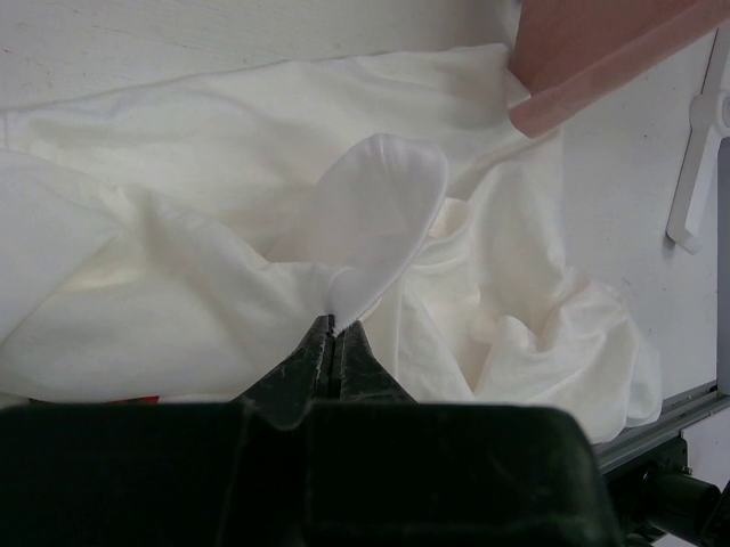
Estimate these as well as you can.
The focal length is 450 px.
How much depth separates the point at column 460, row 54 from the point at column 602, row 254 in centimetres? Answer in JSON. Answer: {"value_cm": 13.1}
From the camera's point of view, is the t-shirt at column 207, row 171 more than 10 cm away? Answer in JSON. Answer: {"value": true}
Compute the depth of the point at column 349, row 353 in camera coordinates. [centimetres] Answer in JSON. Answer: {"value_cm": 10.8}
